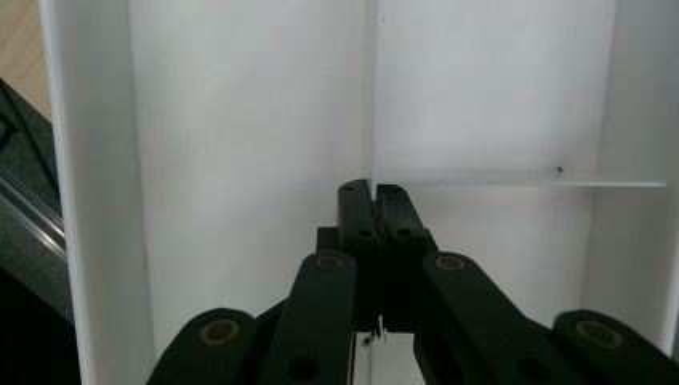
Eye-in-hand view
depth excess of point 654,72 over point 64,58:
0.033 m
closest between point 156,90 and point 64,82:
point 64,82
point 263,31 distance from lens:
0.159 m
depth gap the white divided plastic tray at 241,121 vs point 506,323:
0.111 m
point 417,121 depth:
0.163 m
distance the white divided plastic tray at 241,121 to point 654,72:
0.176 m
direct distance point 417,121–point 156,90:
0.126 m
